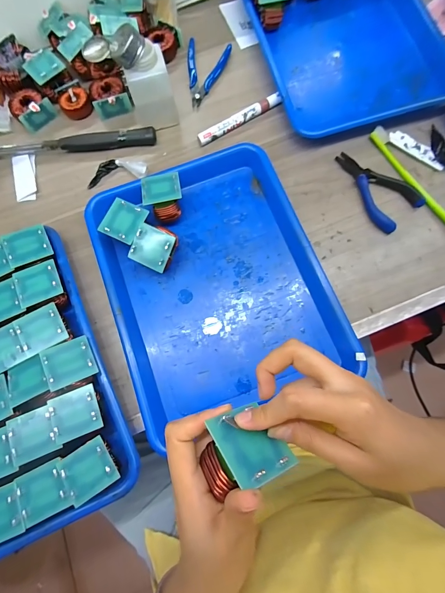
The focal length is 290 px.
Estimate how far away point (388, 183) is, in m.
0.381
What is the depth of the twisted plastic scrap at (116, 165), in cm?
40.5
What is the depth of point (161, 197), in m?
0.350
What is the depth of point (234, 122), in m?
0.412
